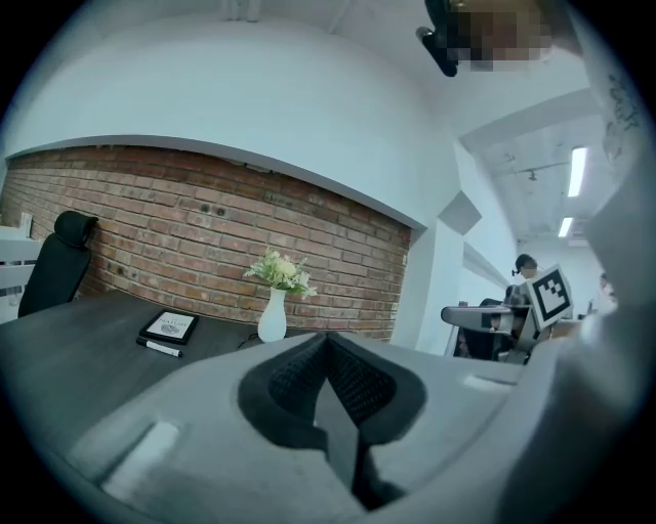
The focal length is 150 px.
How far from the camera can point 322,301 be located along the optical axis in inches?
29.15

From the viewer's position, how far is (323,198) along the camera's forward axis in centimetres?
73.6

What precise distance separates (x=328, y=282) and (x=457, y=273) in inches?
36.58

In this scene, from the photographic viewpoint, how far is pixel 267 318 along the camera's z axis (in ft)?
1.65

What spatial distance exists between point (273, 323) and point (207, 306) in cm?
31.8

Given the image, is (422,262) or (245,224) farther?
(422,262)

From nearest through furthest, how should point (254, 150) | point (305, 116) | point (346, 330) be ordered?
point (254, 150), point (305, 116), point (346, 330)

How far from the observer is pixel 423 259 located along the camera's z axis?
2.782ft

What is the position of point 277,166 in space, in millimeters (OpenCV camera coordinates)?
(-205, -379, 560)

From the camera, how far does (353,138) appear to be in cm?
63.5

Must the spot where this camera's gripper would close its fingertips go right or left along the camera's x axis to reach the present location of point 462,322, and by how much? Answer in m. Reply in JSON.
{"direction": "right", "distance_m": 0.175}

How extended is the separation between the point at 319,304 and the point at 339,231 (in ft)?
1.23

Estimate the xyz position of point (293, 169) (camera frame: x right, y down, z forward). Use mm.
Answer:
(-137, -366, 571)

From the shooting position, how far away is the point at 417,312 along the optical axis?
0.81m

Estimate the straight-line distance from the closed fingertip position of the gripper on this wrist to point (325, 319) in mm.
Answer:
685

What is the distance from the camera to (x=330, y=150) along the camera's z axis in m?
0.59

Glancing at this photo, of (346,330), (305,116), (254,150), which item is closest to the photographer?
(254,150)

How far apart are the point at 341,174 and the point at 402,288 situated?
77.7 cm

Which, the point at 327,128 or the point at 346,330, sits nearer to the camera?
the point at 327,128

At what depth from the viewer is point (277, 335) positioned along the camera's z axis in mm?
510

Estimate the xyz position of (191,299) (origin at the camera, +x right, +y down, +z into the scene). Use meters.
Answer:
(-0.572, 0.170, 0.516)

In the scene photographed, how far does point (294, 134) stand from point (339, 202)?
38.1 cm

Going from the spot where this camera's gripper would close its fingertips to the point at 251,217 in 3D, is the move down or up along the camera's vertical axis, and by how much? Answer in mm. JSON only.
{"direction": "up", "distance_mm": 232}

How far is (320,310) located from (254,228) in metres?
0.49

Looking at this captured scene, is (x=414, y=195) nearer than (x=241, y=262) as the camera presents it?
No

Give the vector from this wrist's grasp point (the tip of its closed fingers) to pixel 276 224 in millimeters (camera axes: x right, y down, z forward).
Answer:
(-234, -206, 546)

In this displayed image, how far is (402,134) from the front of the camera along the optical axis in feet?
2.54
